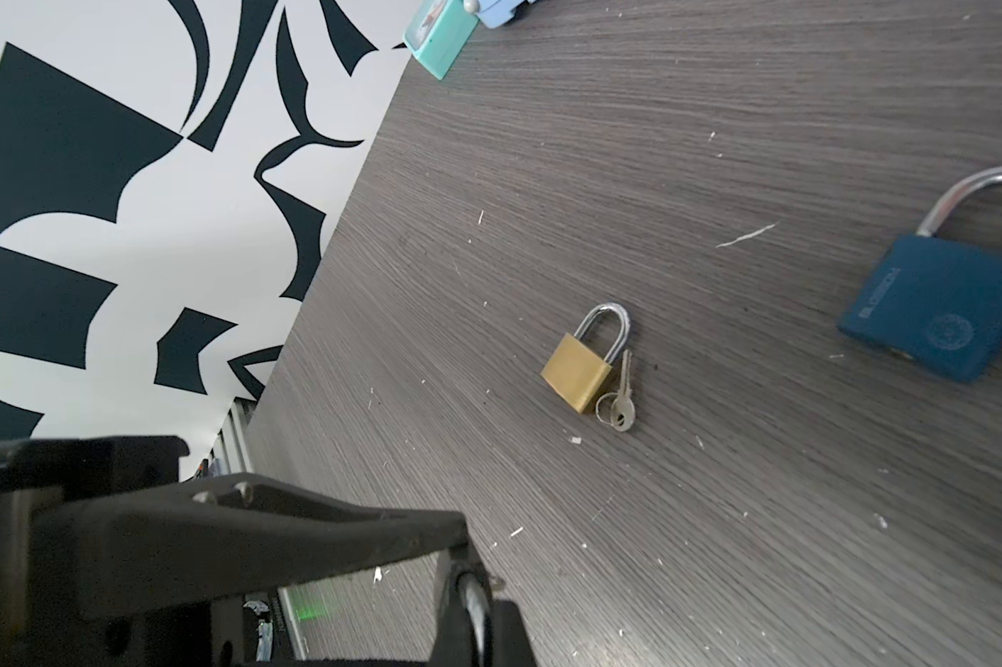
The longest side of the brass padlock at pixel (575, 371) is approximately 5cm.
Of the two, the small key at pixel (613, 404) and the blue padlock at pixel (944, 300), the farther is the small key.
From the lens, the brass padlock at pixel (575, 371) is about 24cm away.
